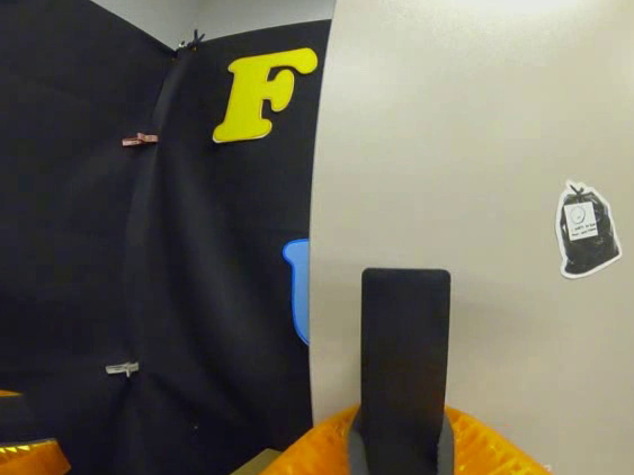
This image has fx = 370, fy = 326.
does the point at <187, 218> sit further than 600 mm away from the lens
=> yep
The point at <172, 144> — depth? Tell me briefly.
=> About 1019 mm from the camera.
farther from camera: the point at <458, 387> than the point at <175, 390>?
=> nope
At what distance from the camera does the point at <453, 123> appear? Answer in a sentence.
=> It's roughly 158 mm from the lens.
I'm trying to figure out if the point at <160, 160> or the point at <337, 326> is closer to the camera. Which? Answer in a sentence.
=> That's the point at <337, 326>.
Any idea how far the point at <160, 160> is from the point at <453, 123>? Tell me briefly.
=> Roughly 1043 mm.
